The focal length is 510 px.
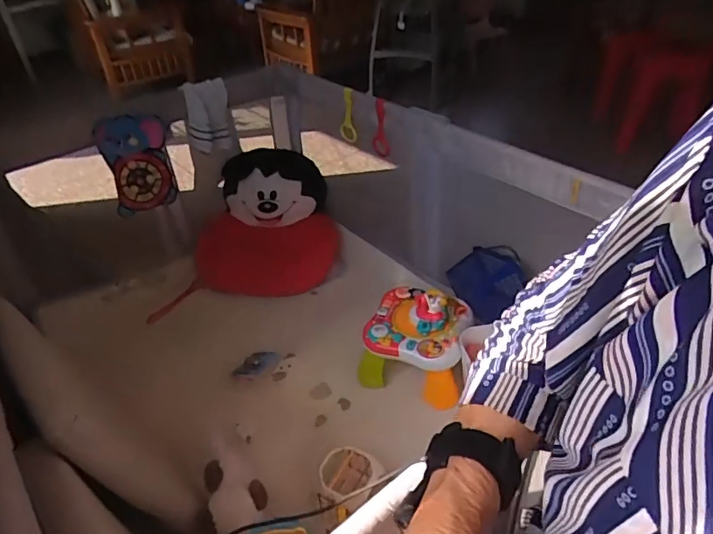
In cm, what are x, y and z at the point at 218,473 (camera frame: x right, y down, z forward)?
(-33.3, 49.7, 122.1)

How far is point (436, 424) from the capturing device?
1443 mm

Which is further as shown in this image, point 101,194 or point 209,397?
point 101,194

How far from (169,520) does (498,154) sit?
1.09 m

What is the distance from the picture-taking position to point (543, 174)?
1.13 m

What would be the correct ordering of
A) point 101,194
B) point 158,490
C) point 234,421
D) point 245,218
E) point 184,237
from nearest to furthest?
point 158,490 → point 234,421 → point 245,218 → point 184,237 → point 101,194

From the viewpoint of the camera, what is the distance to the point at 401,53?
206.1 cm

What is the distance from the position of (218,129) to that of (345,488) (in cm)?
114.9

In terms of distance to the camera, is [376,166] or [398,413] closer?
[398,413]

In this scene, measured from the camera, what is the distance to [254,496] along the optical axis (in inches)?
45.75

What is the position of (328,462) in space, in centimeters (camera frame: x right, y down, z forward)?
(-6.5, 46.4, 120.8)

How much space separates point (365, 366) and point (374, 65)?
133.3 centimetres

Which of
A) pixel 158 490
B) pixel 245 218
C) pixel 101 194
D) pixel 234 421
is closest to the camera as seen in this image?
pixel 158 490

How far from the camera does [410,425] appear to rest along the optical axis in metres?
1.44

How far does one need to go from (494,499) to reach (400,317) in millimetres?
1136

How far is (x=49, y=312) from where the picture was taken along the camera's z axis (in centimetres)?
165.8

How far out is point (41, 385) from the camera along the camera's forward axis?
105.0cm

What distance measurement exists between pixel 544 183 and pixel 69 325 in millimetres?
1523

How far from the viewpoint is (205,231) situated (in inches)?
84.34

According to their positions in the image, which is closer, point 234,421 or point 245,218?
point 234,421

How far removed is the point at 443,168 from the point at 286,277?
746 mm

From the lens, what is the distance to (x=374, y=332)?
1.42 metres

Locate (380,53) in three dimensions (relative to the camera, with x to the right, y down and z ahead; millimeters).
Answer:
(98, -872, 2092)
